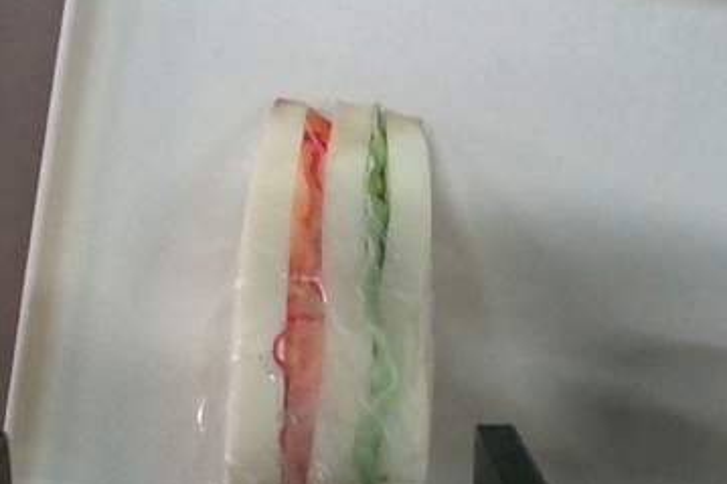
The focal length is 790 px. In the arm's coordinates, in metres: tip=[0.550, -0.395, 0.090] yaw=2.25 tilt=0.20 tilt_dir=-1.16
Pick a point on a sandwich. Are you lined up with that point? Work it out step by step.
Sandwich: at (329, 363)
Going straight down, the gripper lands at: (258, 368)
Gap right in the image ≈ 0.016 m
Gap up in the image ≈ 0.000 m
Image right, in the arm's axes = (cos(yaw), sin(yaw)) = (cos(2.25), sin(2.25)) = (-0.628, 0.778)
Image up, in the arm's axes = (-sin(yaw), cos(yaw)) = (-0.778, -0.628)
Move = gap right * image right + gap up * image up = 0.016 * (-0.628, 0.778) + 0.000 * (-0.778, -0.628) = (-0.010, 0.012) m
Goal = tip + move = (0.550, -0.395) + (-0.010, 0.012) = (0.540, -0.383) m
Length of the move = sqrt((-0.010)^2 + 0.012^2) = 0.016 m
Lined up (within 0.02 m)? 0.016 < 0.02, so yes
